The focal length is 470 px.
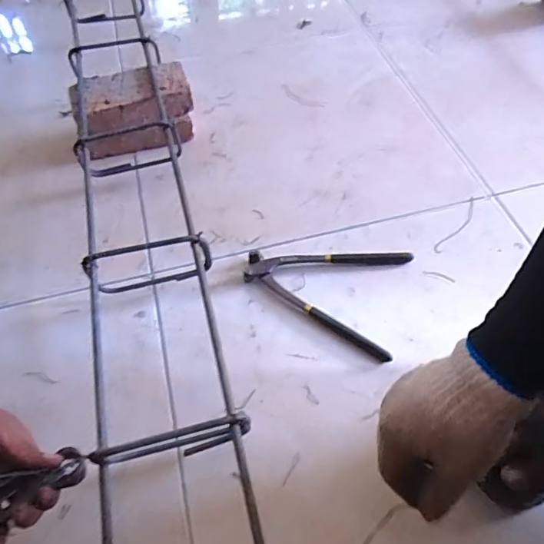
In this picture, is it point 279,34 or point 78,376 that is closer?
point 78,376

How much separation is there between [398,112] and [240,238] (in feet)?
1.25

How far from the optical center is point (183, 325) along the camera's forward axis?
574 mm

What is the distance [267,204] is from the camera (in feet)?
2.22

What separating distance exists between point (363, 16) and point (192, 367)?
810 millimetres

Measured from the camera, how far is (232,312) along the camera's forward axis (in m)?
0.58

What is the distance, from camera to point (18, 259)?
64.2cm

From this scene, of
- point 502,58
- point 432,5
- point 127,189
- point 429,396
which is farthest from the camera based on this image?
point 432,5

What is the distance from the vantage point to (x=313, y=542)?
43.8cm

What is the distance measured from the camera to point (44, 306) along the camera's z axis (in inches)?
23.52

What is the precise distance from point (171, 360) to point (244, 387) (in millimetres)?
95

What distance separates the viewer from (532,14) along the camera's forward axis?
3.298 ft

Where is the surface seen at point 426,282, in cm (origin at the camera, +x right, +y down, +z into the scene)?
(19.9, 1.3, 60.3)

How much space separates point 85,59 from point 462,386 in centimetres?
87.8

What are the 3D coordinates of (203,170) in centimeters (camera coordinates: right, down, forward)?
(-10.7, -15.8, 72.5)

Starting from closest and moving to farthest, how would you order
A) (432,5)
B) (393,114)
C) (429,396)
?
1. (429,396)
2. (393,114)
3. (432,5)

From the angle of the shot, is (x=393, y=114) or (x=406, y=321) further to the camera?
(x=393, y=114)

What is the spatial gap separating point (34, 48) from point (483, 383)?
1.00 m

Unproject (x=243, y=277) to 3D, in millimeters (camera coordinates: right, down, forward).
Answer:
(-36, 7, 596)

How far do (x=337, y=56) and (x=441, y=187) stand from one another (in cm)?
37.3

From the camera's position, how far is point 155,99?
685 mm

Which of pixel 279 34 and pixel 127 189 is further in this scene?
pixel 279 34

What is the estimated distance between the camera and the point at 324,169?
72.5cm
